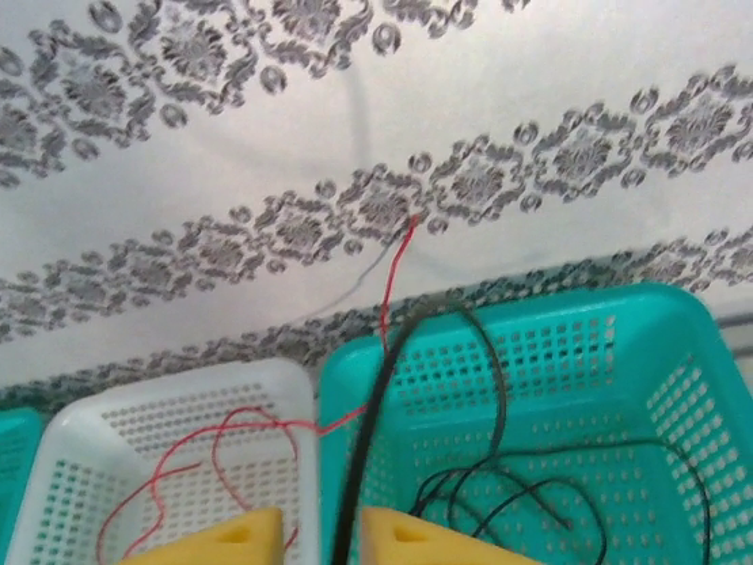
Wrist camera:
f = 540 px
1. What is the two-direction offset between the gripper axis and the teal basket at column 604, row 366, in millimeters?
right by 219, then down by 128
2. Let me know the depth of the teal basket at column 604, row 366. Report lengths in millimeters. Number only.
406
